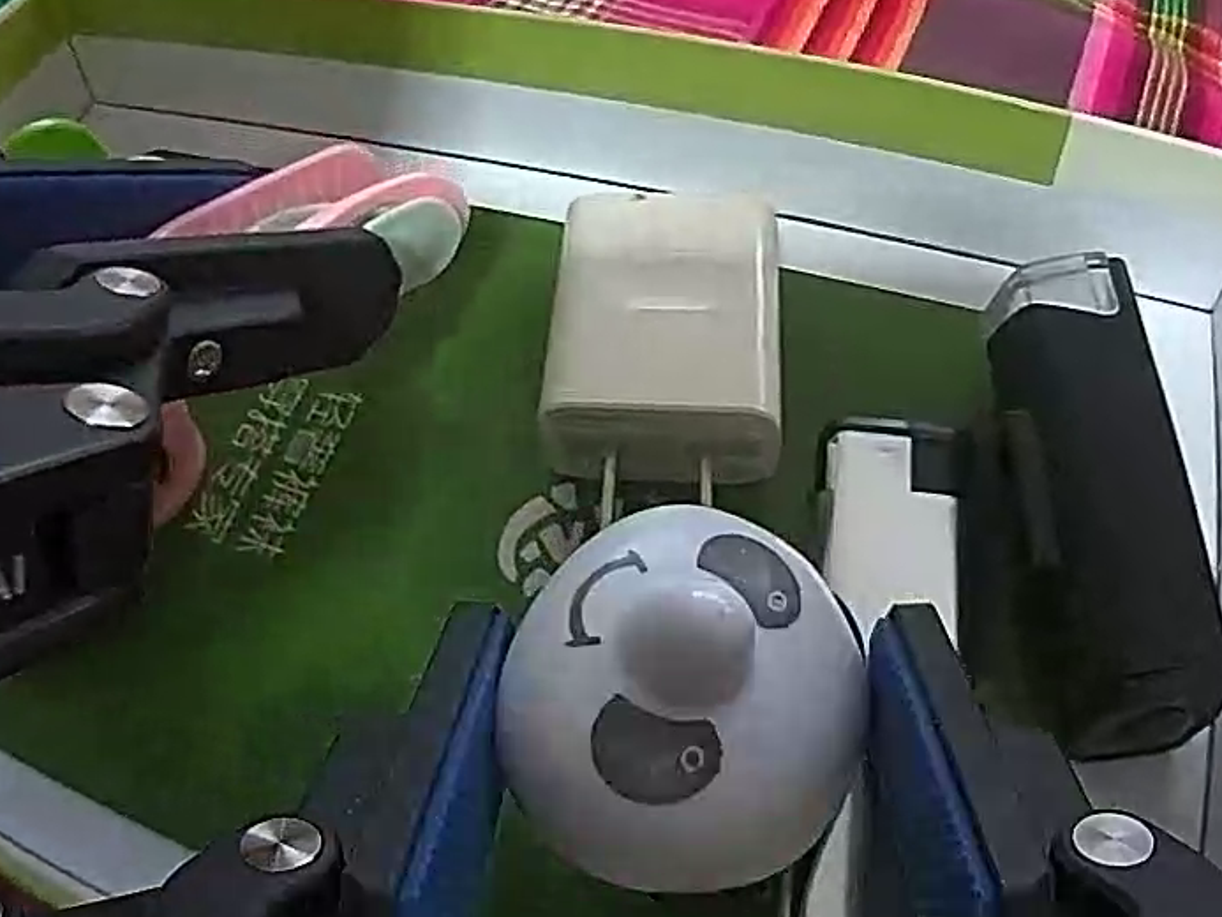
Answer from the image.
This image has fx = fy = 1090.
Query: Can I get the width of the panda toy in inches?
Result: 1.5
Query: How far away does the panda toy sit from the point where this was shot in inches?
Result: 4.0
